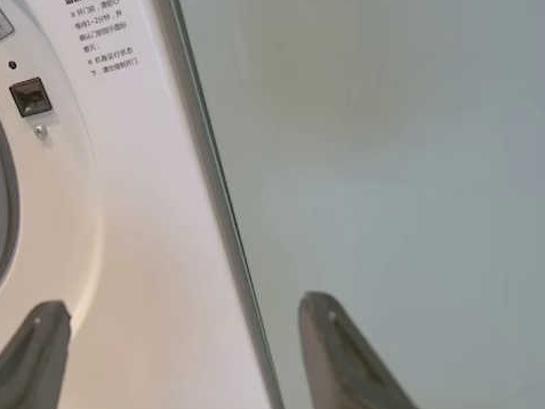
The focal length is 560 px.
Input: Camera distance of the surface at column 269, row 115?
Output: Around 0.341 meters.
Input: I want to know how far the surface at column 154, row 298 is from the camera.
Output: It's 0.410 meters away.
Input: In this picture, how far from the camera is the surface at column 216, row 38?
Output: Somewhere near 0.318 meters.
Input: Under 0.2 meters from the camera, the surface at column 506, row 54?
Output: No
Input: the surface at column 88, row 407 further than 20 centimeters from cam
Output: Yes
